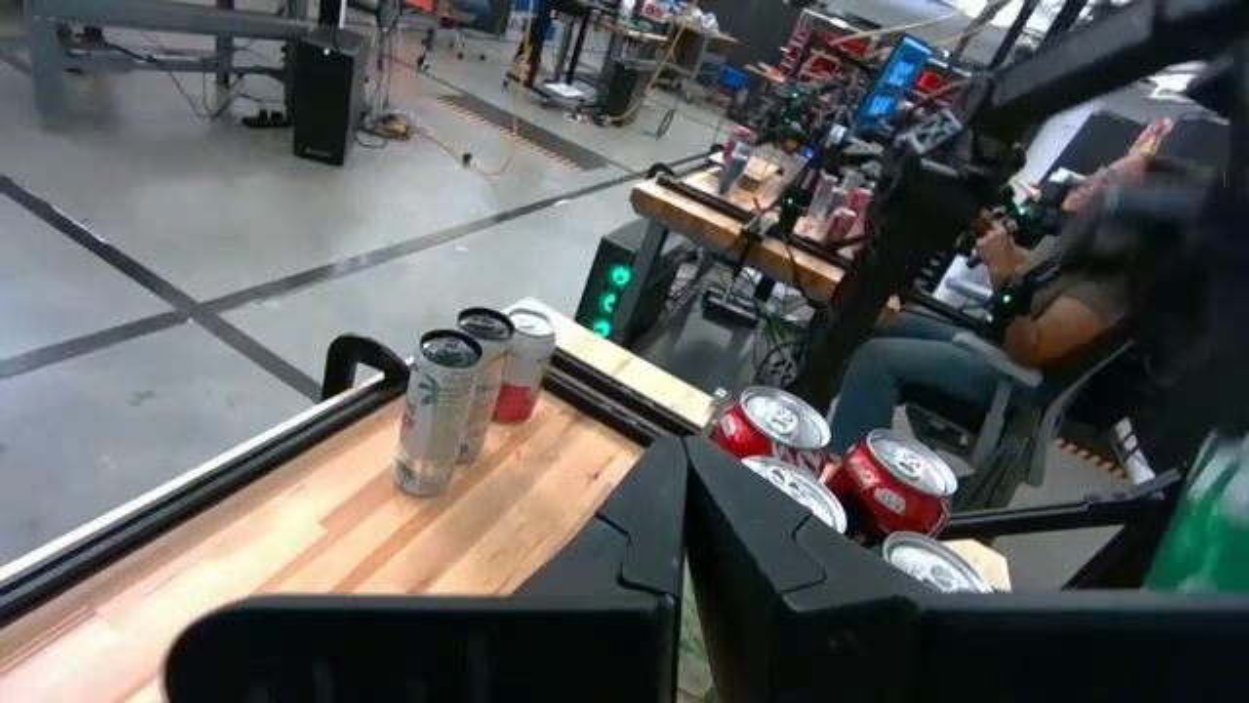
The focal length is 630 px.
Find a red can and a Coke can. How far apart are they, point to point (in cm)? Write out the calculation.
Red can: at (894, 481), depth ≈ 34.4 cm
Coke can: at (769, 426), depth ≈ 35.3 cm
Gap in the image plane ≈ 7.2 cm
Depth gap = 35.3 - 34.4 = 0.9 cm
Distance = √(gap in the image plane² + depth gap²) = √(7.2² + 0.9²) = 7.3 cm
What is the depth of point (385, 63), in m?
4.838
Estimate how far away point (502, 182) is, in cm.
408.2
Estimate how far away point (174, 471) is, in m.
1.532
